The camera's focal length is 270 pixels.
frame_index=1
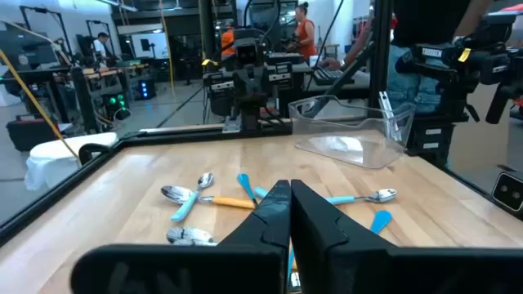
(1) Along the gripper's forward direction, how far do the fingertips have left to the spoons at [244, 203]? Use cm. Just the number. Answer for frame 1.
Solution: 28.0
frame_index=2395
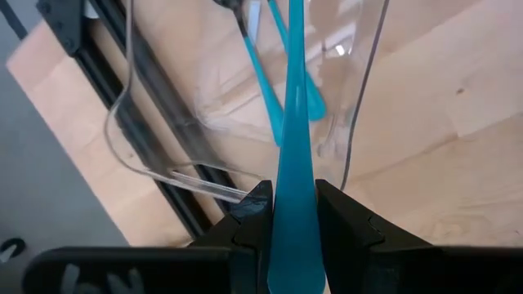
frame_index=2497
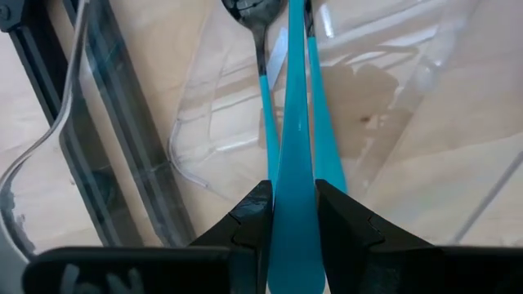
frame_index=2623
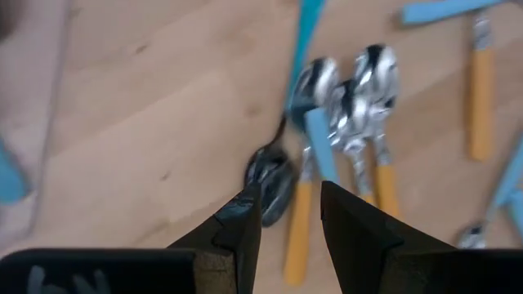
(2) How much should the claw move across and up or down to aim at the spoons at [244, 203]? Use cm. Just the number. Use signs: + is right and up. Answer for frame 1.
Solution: [-4.2, -17.4]
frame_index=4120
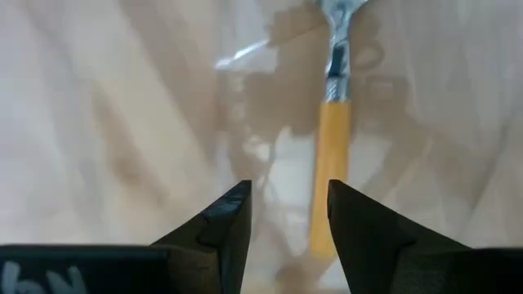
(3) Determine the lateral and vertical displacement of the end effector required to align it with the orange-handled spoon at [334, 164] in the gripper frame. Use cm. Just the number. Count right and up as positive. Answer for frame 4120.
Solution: [+2.7, +0.0]
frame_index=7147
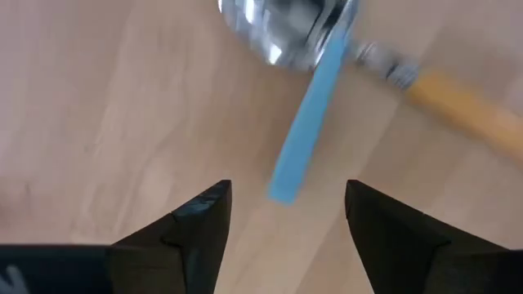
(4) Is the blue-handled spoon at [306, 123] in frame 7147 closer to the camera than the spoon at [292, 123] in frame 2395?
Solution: nope
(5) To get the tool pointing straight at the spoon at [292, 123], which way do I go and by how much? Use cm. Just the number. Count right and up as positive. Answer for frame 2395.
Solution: [+0.0, +3.2]
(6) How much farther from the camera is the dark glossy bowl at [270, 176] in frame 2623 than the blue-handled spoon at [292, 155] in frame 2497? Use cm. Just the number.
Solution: 11.6
